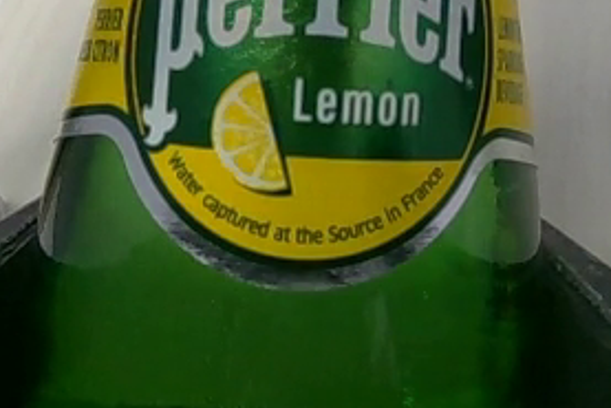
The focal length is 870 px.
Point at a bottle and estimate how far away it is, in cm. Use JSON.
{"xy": [290, 228], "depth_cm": 8.3}
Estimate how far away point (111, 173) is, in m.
0.087
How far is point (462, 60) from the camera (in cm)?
9.0
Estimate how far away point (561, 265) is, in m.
0.108
